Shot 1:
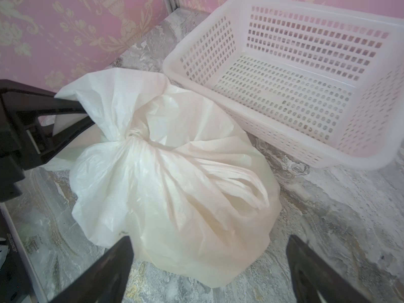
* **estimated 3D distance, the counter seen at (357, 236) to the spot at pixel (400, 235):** 0.052 m.
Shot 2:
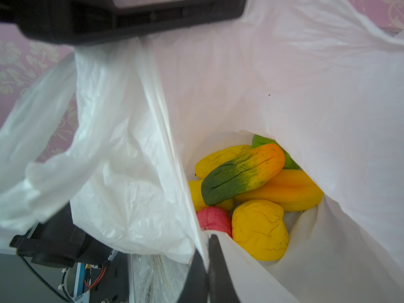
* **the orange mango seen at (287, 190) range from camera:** 0.228 m.
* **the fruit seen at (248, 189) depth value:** 0.230 m.
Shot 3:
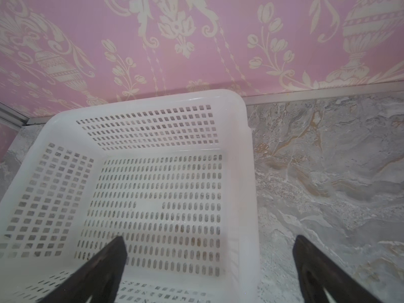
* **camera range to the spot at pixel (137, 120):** 0.281 m.
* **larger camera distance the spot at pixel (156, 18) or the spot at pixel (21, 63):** The spot at pixel (21, 63).
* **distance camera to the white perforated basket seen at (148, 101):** 0.265 m.
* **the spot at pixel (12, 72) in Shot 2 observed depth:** 0.396 m.
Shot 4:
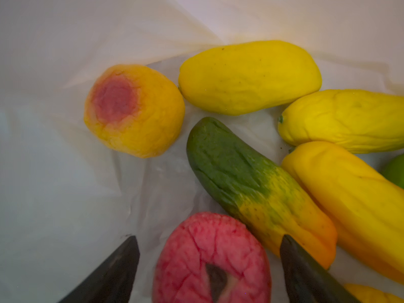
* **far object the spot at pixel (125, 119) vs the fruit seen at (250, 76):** The fruit seen at (250, 76).
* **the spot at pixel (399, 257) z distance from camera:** 0.099 m.
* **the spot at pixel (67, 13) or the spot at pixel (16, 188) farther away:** The spot at pixel (67, 13).
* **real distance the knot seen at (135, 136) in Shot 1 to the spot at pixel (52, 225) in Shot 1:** 0.293 m.
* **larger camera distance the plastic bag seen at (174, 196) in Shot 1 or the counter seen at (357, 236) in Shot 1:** The counter.
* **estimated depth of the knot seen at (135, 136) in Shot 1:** 0.181 m.
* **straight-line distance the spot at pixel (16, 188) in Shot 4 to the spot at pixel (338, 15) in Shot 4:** 0.396 m.
